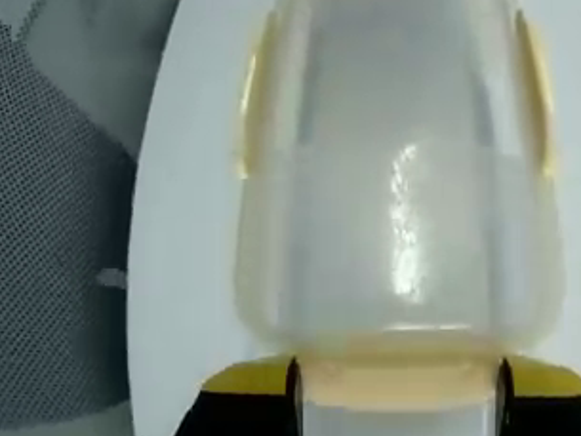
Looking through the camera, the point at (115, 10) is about 26.9 centimeters away.
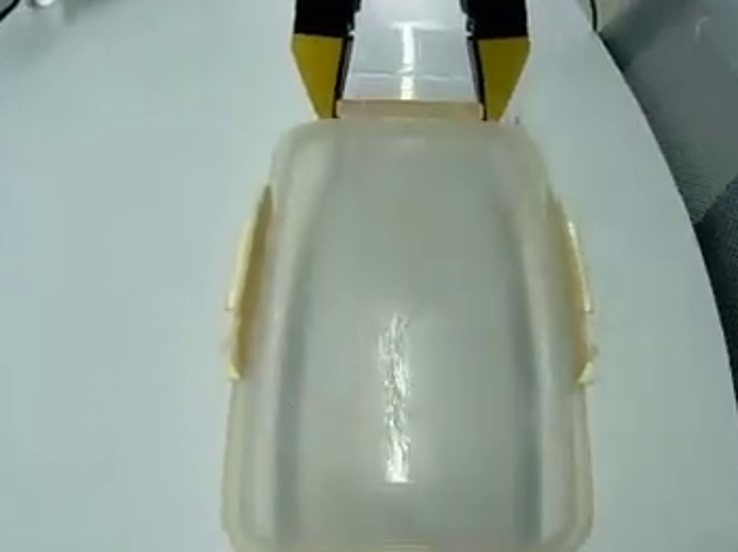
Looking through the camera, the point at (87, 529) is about 16.1 centimeters away.
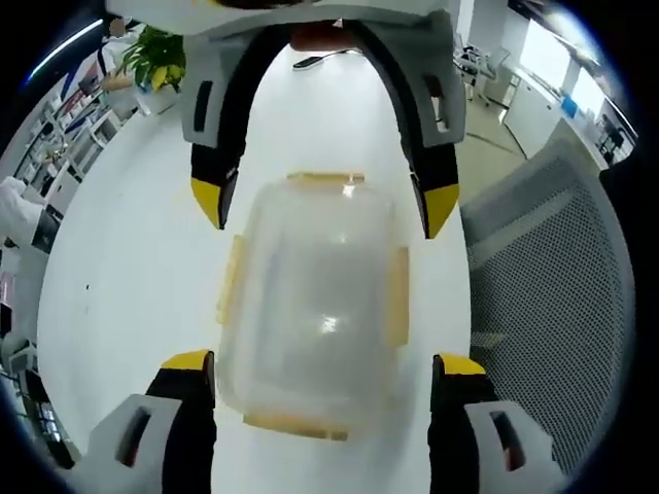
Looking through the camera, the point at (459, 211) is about 23.5 centimeters away.
